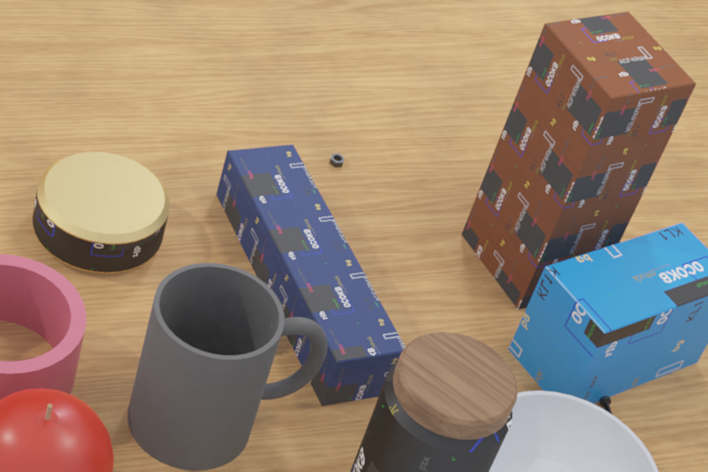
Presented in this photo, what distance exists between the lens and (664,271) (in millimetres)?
1077

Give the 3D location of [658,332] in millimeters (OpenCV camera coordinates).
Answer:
(195, 61, 1066)

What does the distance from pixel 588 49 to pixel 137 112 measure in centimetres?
33.5

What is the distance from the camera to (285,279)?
1.055 metres

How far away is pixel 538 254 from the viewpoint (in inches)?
43.39

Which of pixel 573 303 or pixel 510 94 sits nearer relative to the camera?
pixel 573 303

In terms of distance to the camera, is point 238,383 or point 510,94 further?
point 510,94

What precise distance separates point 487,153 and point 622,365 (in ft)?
0.802

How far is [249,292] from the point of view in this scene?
0.960 metres

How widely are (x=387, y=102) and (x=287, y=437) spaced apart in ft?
1.157

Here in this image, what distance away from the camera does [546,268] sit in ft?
3.451

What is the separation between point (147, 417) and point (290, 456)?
94 millimetres

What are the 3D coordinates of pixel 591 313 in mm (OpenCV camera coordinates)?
(147, 48, 1030)

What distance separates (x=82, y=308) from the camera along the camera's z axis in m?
0.972

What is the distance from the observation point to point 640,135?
1055 millimetres

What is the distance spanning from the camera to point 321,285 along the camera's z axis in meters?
1.044

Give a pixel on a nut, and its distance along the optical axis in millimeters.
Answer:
(338,161), 1194 millimeters
